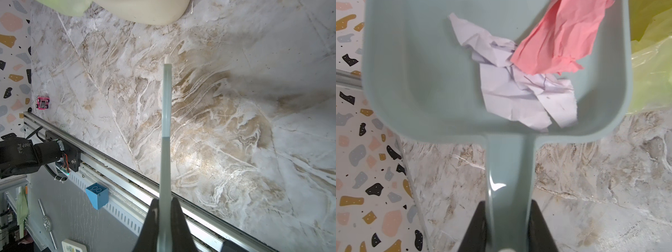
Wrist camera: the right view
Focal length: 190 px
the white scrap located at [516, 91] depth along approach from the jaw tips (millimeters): 40
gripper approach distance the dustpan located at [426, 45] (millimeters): 47
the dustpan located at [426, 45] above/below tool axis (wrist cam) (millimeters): up: 69
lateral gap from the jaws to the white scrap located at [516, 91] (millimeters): right: 8
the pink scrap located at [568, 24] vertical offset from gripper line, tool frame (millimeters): up: 78
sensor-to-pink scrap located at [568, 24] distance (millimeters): 108
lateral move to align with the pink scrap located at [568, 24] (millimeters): right: 38
